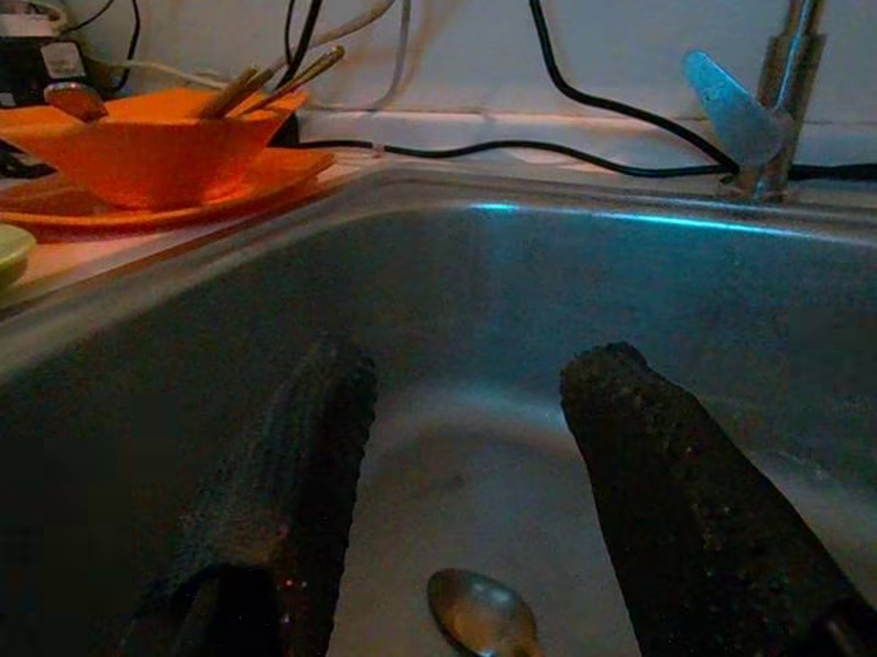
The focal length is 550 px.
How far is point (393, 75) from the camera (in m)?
0.456
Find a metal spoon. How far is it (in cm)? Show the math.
Location: (480, 612)
Edge pixels: (430, 612), (532, 612)
Span in pixels = 532 − 430 = 102 px
Physical span ≈ 5.4 cm
Depth = focal length × physical span ÷ span in pixels = 550 × 5.4 ÷ 102 = 29.1 cm
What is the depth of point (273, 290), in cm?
30.4
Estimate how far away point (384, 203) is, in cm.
36.5
